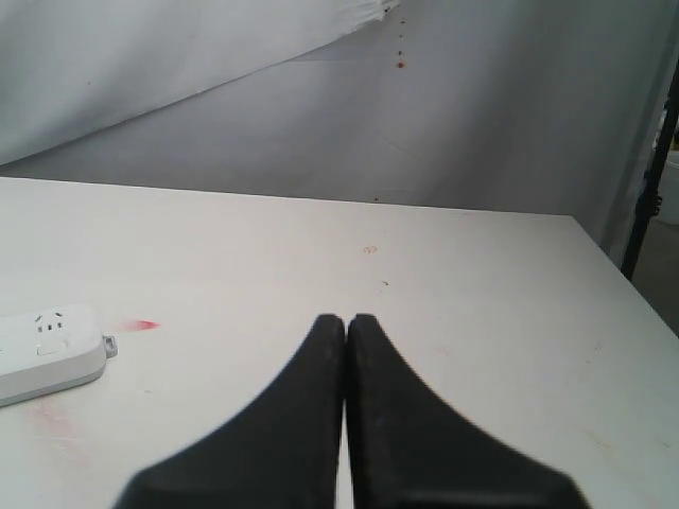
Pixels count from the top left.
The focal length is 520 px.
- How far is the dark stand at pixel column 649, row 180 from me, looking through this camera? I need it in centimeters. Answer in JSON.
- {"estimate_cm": 89.7}
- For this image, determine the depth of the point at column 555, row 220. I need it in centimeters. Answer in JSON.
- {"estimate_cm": 69.4}
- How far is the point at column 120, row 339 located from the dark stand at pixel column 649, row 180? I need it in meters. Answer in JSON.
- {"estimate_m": 0.867}
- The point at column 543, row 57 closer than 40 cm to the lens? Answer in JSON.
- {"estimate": false}
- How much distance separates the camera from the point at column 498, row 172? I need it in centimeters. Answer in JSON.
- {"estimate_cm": 94.6}
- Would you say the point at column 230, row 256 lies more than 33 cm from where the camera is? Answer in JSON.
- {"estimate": true}
